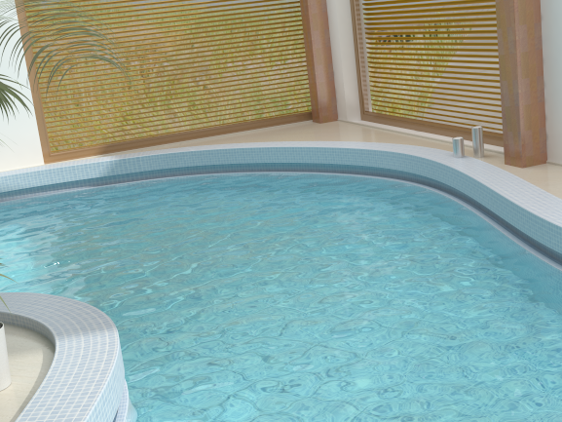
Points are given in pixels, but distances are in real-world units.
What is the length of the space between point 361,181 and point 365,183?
13 cm

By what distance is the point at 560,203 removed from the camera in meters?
6.62

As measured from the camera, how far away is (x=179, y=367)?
17.2 feet

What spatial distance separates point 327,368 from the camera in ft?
16.3

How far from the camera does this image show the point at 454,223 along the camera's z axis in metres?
7.66

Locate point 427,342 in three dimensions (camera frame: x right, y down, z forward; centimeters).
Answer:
(88, 79, 518)

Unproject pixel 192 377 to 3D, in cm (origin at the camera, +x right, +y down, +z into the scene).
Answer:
(-52, 98, 509)

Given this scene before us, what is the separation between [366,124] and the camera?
12.3 metres

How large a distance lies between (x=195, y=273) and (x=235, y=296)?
79 centimetres

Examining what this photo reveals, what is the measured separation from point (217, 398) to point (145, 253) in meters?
3.29

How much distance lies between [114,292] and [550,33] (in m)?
4.63

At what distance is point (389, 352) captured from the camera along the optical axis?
510cm

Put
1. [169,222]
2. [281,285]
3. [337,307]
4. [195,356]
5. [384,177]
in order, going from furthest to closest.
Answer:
1. [384,177]
2. [169,222]
3. [281,285]
4. [337,307]
5. [195,356]

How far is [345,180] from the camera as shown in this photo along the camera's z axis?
32.7 feet

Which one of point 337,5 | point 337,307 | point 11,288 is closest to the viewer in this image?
point 337,307

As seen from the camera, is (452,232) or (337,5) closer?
(452,232)

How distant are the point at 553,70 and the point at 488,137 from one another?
172 centimetres

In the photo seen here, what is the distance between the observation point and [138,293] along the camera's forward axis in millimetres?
6763

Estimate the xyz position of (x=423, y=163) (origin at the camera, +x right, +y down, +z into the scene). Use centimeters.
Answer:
(150, -50, 907)

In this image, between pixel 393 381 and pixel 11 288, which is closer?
pixel 393 381

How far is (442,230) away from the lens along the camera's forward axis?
749 centimetres

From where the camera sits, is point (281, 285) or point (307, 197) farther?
point (307, 197)

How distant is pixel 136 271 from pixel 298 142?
406 cm
